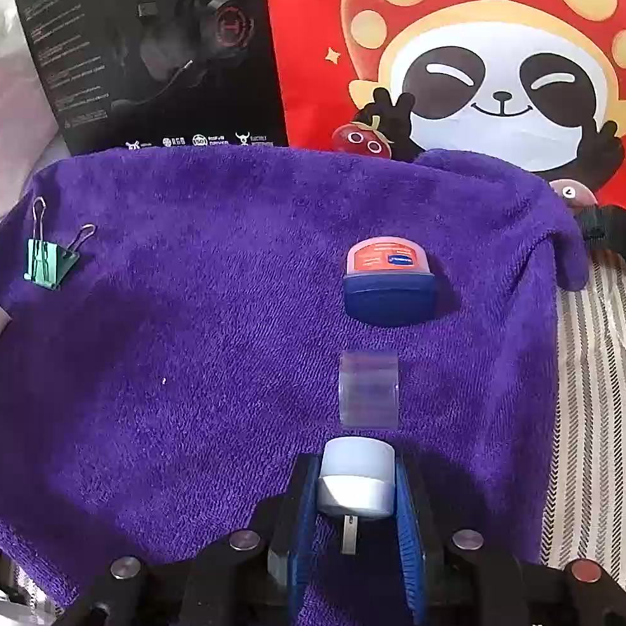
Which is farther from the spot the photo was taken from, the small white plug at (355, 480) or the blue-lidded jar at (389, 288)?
the blue-lidded jar
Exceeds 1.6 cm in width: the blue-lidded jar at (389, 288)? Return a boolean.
true
